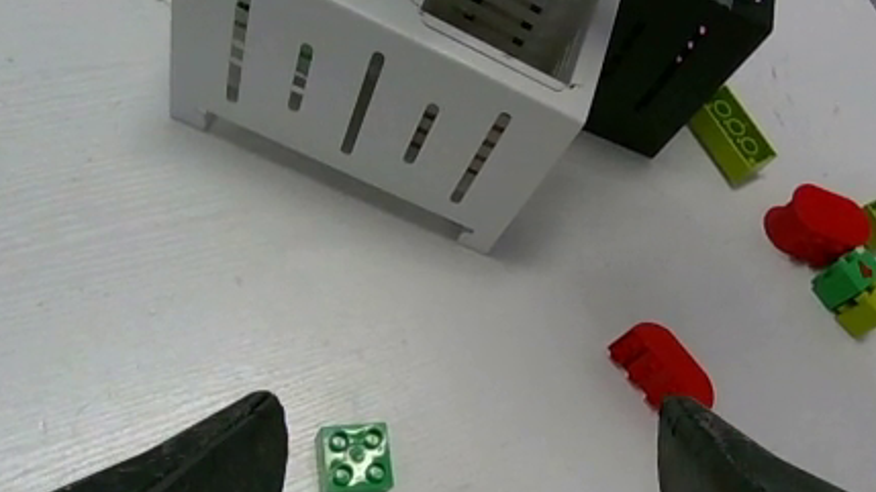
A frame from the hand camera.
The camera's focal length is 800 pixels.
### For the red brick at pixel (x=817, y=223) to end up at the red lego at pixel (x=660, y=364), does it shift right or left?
left

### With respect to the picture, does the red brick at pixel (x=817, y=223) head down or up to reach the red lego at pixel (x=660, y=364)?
down

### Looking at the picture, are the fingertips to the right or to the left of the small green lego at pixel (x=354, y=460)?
right

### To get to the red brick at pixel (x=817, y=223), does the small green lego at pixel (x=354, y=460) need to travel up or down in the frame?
up

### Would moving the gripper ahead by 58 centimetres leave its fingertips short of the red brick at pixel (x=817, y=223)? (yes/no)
no

